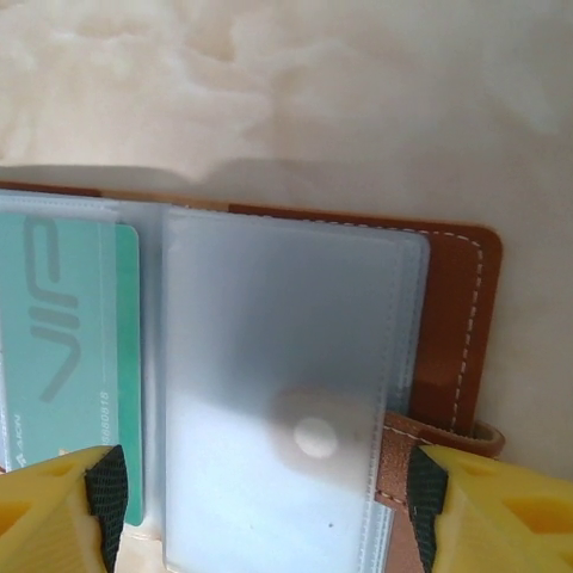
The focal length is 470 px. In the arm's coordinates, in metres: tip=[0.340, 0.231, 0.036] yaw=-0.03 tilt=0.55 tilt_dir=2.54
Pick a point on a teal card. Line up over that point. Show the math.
Teal card: pixel (67, 271)
Spot straight below the gripper: (293, 442)
Offset right in the picture ≈ -0.068 m
Offset up in the picture ≈ 0.034 m
Picture right, in the arm's axes = (cos(yaw), sin(yaw)) = (cos(-0.03), sin(-0.03)) = (1.000, -0.030)
Picture up, in the arm's axes = (-sin(yaw), cos(yaw)) = (0.030, 1.000)
Move = offset right × picture right + offset up × picture up = -0.068 × (1.000, -0.030) + 0.034 × (0.030, 1.000) = (-0.067, 0.036) m
Target = tip + move = (0.340, 0.231) + (-0.067, 0.036) = (0.273, 0.267) m
Length of the move = √((-0.067)² + 0.036²) = 0.076 m
Already lined up (within 0.02 m)? 0.076 ≥ 0.02, so no
